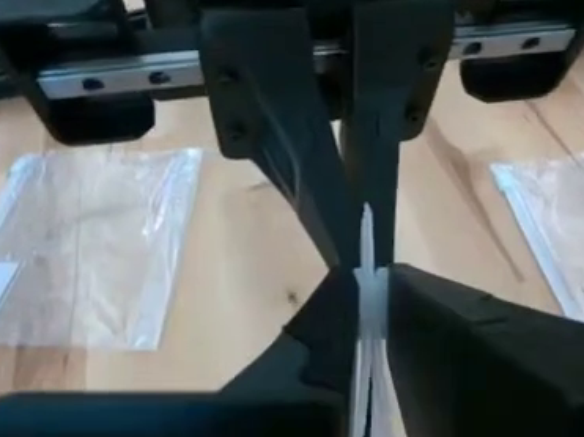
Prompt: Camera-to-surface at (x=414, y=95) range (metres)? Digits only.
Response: 0.159

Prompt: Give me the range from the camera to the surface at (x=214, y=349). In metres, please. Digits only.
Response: 0.306

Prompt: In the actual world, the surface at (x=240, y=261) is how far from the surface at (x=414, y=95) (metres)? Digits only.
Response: 0.207

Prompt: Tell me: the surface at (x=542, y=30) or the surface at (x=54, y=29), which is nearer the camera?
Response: surface at (x=54, y=29)

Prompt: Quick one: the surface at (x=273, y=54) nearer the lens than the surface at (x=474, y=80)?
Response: yes

